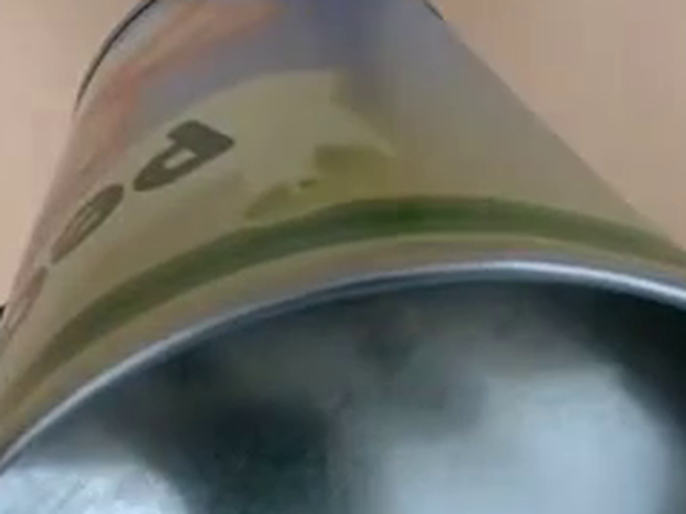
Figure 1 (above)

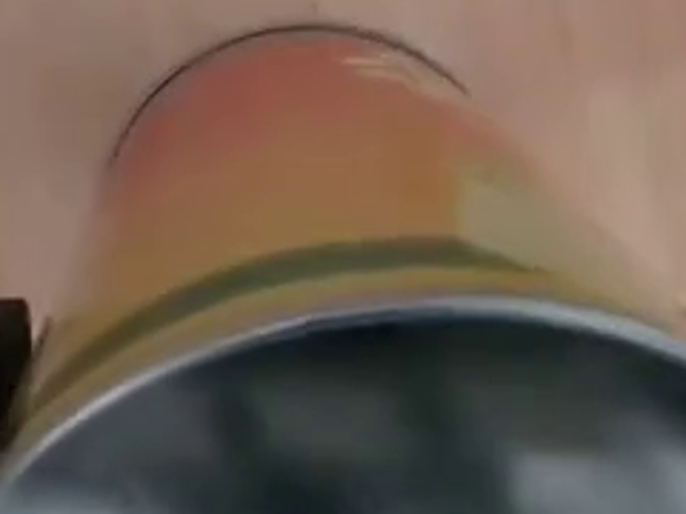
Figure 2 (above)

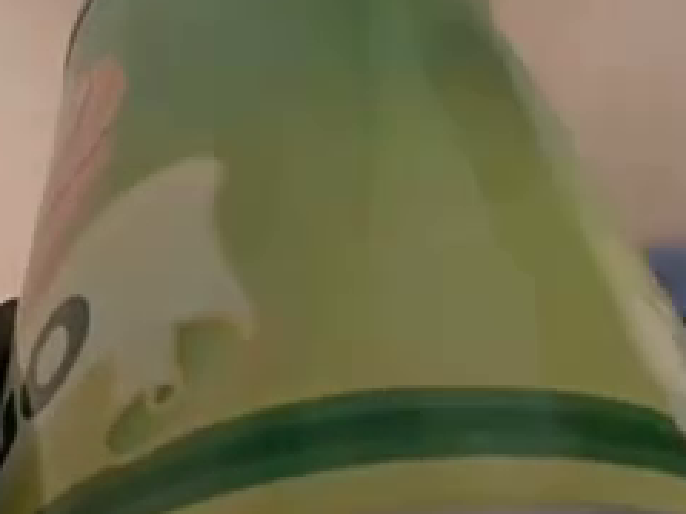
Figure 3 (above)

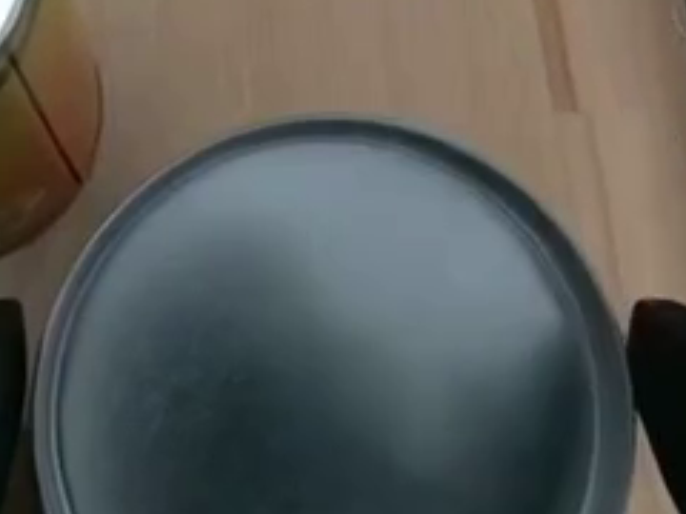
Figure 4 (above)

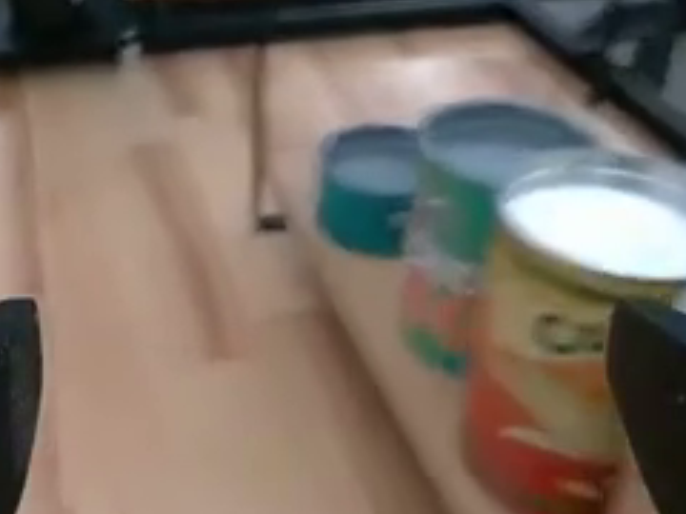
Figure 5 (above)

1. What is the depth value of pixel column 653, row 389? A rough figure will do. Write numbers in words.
Four inches.
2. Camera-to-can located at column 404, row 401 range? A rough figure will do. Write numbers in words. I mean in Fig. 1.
Four inches.
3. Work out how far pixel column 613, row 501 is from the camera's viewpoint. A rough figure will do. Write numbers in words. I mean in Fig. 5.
Eleven inches.
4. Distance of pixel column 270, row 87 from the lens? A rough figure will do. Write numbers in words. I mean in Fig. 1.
Four inches.
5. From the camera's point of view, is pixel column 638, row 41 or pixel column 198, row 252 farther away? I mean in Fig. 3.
Pixel column 638, row 41.
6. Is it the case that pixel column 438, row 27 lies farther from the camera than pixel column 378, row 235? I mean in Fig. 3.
Yes.
